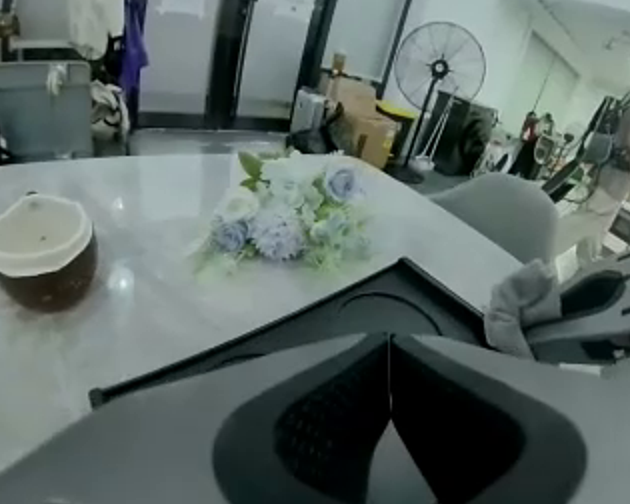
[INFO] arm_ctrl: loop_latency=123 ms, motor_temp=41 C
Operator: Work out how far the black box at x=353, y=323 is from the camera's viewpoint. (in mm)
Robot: 221 mm.
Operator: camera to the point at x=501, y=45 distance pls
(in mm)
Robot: 2813 mm.
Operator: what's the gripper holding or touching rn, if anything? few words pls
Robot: Nothing visible in its grip
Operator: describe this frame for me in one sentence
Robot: A wrist-camera view of a pale table with a bouquet of blue and white flowers, a brown pot with a whitish rim and a black tray, with a standing fan and cardboard boxes in the cluttered room behind.
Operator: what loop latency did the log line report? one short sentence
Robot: The loop latency was 123 ms.
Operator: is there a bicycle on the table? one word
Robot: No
